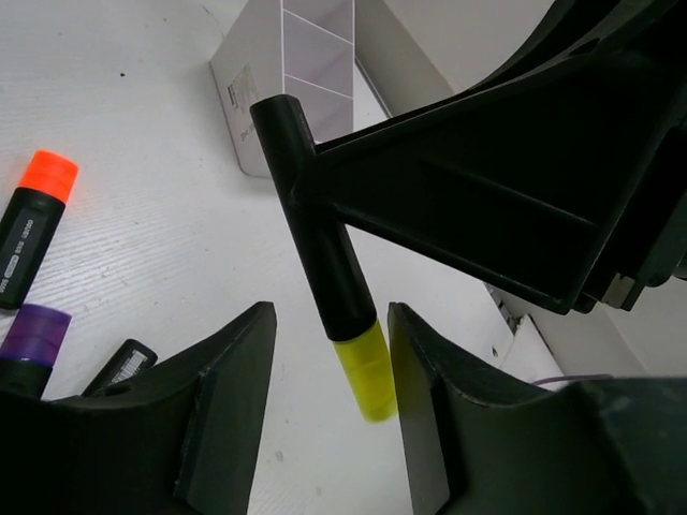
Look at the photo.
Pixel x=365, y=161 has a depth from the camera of 4 inches.
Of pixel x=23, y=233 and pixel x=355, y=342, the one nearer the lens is pixel x=355, y=342.
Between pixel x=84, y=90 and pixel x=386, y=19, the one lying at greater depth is pixel x=386, y=19.
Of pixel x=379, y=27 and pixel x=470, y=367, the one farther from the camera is pixel x=379, y=27.
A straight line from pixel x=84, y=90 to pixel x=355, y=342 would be 13 inches long.
